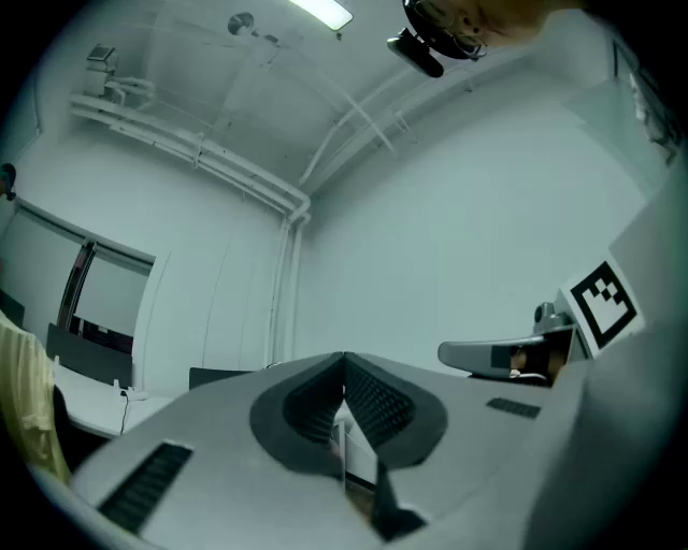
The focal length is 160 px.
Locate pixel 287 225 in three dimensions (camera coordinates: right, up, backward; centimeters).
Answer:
(-70.6, 59.4, -189.4)

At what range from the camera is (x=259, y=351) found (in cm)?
127.8

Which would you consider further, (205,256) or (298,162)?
(298,162)

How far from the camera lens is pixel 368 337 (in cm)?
119.9

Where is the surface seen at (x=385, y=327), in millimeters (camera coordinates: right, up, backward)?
(294, -395, -1129)

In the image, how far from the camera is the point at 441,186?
109.7 centimetres

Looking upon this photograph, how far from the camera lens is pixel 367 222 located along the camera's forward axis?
156.7cm

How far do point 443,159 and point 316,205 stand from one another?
1888 mm

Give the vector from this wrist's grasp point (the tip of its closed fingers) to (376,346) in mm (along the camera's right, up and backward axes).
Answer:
(227, -490, -1016)

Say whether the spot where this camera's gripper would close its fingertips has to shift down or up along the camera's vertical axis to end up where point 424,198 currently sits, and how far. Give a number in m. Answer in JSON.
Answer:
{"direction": "up", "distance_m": 0.672}

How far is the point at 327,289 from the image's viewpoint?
1.688 meters

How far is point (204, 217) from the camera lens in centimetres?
123.3

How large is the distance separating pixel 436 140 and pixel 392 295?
5.249 ft

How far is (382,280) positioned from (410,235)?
419mm

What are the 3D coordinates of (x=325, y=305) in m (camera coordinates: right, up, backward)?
(-0.203, -0.337, -1.645)

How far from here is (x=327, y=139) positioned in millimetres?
1541

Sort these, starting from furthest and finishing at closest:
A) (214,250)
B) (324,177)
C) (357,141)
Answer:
1. (324,177)
2. (357,141)
3. (214,250)

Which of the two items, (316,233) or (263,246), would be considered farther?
(316,233)

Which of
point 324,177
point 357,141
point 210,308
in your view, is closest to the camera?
point 210,308

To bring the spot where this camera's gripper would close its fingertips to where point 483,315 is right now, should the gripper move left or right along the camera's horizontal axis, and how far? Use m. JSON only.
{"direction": "right", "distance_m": 0.756}

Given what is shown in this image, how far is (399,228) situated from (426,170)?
0.630m

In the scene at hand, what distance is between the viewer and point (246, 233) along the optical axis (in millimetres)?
1539

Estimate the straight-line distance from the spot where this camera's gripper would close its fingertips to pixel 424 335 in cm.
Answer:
101.0

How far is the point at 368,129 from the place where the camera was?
1440mm

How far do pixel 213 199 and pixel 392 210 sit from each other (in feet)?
5.970

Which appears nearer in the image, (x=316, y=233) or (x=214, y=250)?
(x=214, y=250)

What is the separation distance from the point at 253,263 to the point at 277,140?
1.700 meters
